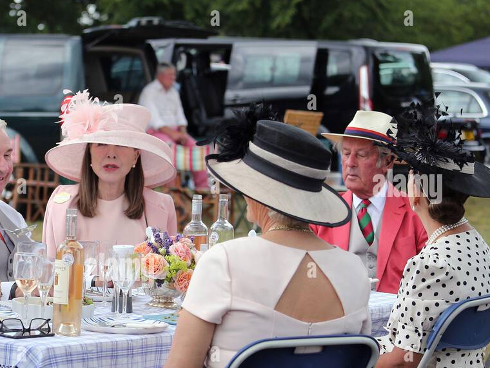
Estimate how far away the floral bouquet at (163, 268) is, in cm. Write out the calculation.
Endpoints: (159, 229), (159, 307)
Physical span ≈ 29.7 cm
Span in pixels = 307 − 229 = 78 px
Focal length ≈ 1000 px
Depth = focal length × physical span / span in pixels = 1000 × 29.7 / 78 = 380.8 cm
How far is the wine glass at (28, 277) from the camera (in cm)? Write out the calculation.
Endpoints: (29, 252), (29, 298)
Physical span ≈ 15.4 cm
Span in pixels = 298 − 252 = 46 px
Depth = focal length × physical span / span in pixels = 1000 × 15.4 / 46 = 334.8 cm
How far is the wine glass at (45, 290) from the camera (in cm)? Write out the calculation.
Endpoints: (53, 261), (41, 309)
Physical span ≈ 17.4 cm
Span in pixels = √((53 − 41)² + (309 − 261)²) = 49 px
Depth = focal length × physical span / span in pixels = 1000 × 17.4 / 49 = 355.1 cm
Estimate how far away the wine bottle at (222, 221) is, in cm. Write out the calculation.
Endpoints: (221, 193), (221, 242)
Physical span ≈ 20.1 cm
Span in pixels = 242 − 193 = 49 px
Depth = focal length × physical span / span in pixels = 1000 × 20.1 / 49 = 410.2 cm
